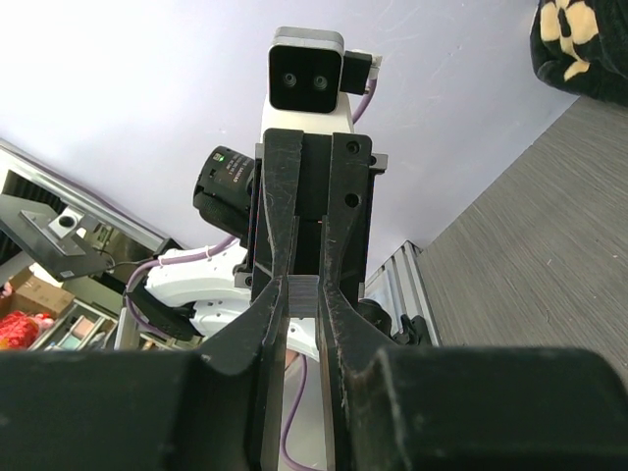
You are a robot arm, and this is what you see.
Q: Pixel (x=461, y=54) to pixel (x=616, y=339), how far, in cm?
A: Roughly 44.7 centimeters.
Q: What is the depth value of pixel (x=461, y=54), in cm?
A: It's about 58.0 centimeters away.
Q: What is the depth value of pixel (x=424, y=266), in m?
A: Around 0.659 meters.
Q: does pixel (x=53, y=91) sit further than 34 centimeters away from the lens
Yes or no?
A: Yes.
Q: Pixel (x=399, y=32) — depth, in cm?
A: About 57.2 centimeters from the camera.
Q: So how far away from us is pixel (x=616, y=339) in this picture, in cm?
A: Roughly 32.7 centimeters from the viewpoint.
